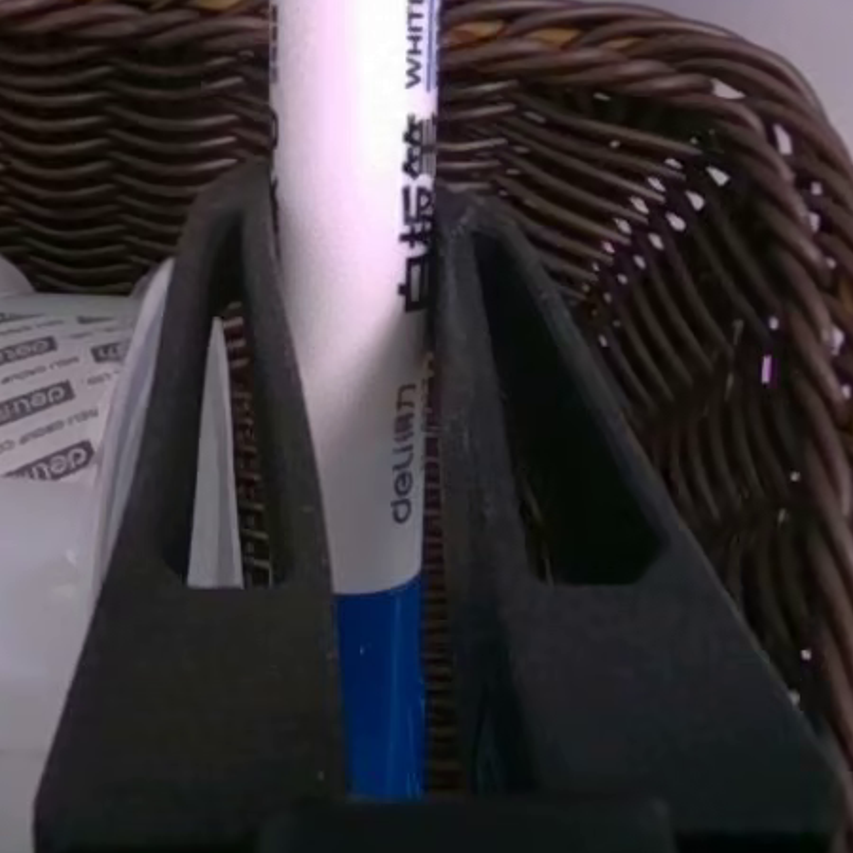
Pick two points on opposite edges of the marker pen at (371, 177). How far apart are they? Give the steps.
Actual size ≈ 1.5 cm
Edge pixels: (273, 177), (435, 177)
Apparent size = 435 - 273 = 162 px
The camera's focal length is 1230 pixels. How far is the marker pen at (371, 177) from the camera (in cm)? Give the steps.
Depth = focal length × actual size / apparent size = 1230 × 1.5 / 162 = 11.4 cm
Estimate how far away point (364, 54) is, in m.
0.111
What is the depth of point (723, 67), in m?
0.187
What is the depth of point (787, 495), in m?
0.168
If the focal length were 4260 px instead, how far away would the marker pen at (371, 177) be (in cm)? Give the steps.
Depth = focal length × actual size / apparent size = 4260 × 1.5 / 162 = 39.4 cm
